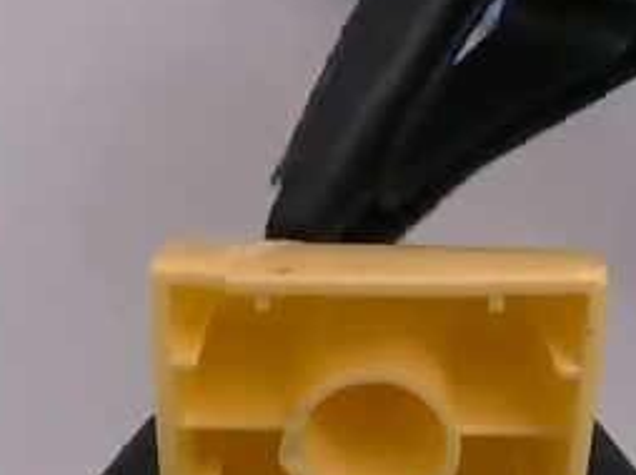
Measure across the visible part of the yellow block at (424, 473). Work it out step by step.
Physical size ≈ 3.3 cm
Endpoints: (161, 473), (584, 473)
Size in pixels = 584 − 161 = 423 px
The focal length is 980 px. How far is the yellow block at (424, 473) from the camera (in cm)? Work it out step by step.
Distance from the camera = focal length × physical size ÷ size in pixels = 980 × 3.3 ÷ 423 = 7.6 cm
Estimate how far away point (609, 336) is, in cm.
36.9
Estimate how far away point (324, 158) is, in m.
0.091
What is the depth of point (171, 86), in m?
0.398
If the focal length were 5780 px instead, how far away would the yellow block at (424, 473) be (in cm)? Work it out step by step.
Distance from the camera = focal length × physical size ÷ size in pixels = 5780 × 3.3 ÷ 423 = 45.1 cm
